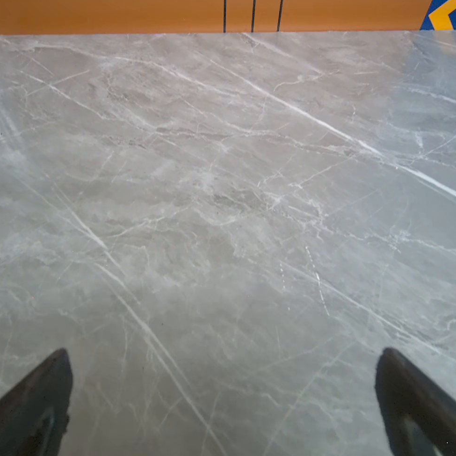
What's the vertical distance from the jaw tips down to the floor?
approximately 2.6 inches
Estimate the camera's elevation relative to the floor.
approximately 6.7 inches
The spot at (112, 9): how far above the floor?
approximately 0.6 inches
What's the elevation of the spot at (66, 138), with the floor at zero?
approximately 0.0 inches
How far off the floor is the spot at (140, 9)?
approximately 0.6 inches
